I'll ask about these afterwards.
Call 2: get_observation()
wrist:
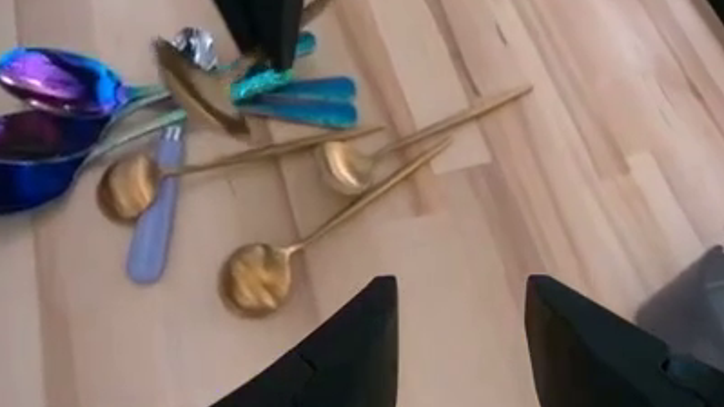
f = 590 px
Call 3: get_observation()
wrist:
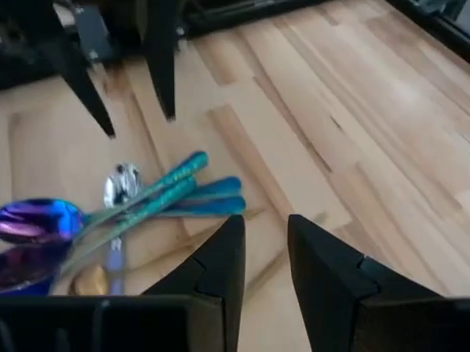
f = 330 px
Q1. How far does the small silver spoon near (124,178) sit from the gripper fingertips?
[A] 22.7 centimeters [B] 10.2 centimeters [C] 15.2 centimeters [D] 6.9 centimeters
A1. A

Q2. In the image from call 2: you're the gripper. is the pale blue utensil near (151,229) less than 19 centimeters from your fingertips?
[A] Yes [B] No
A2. B

